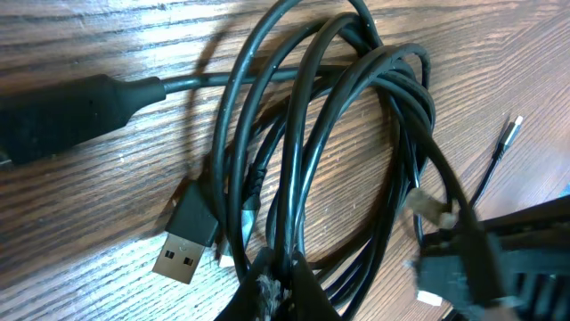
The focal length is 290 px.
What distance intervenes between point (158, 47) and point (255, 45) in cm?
2.8

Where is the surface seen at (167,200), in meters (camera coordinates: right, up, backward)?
(-0.039, -0.013, -0.095)

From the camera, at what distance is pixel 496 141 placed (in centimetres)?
26.5

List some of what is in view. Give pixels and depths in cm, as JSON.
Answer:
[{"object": "flat metal USB plug", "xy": [180, 257], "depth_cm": 9.8}]

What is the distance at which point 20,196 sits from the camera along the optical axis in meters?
0.072

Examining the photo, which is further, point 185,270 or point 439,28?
point 439,28

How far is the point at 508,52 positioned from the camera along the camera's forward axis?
0.738 ft

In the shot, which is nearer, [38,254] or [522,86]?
[38,254]

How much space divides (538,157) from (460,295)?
378 mm

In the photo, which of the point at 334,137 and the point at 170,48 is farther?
the point at 334,137

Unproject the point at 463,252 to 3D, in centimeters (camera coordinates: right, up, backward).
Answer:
(6.5, -3.4, -10.6)

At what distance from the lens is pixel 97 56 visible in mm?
73

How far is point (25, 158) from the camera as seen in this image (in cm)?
6.7

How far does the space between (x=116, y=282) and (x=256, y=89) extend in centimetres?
7.7

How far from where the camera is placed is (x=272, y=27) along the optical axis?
0.301 feet

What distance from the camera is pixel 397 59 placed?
121 mm

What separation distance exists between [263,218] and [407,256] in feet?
0.495

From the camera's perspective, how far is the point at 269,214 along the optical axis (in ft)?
0.392
